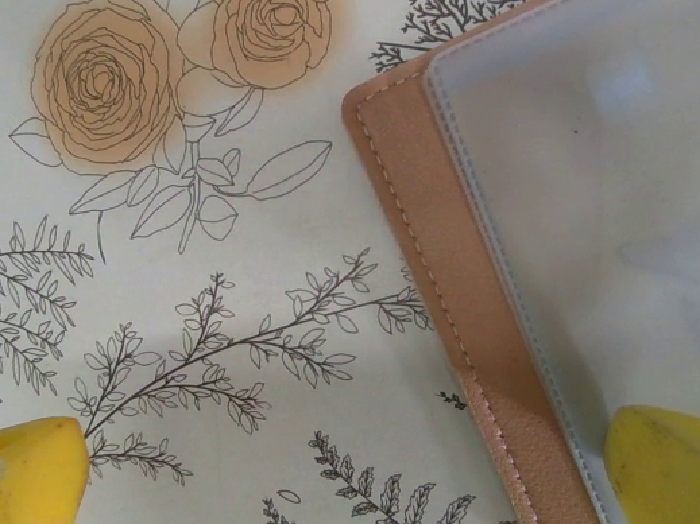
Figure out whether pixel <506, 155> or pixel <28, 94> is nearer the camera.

Pixel <506, 155> is closest.

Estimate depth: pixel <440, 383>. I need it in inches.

4.2 inches from the camera.

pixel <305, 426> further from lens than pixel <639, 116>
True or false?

true

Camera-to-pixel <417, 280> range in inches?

The camera is 4.1 inches from pixel <417, 280>.

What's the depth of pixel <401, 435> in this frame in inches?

The depth is 4.3 inches.

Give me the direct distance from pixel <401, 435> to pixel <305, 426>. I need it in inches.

Around 0.8 inches, point to point.

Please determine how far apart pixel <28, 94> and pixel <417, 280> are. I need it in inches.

Around 4.0 inches.

